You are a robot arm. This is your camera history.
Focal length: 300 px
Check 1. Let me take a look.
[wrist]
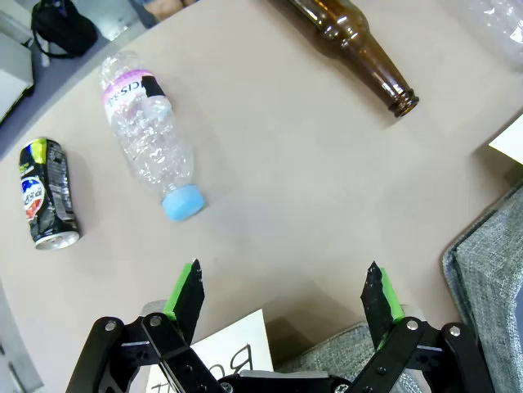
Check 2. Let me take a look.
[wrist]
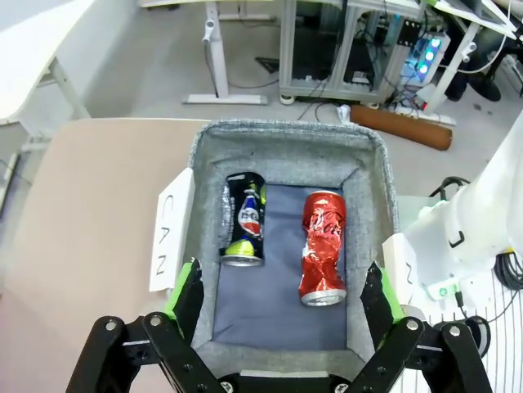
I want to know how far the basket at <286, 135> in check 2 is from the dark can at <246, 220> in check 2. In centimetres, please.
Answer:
11.3
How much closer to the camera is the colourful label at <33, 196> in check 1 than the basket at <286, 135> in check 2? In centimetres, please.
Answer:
11.9
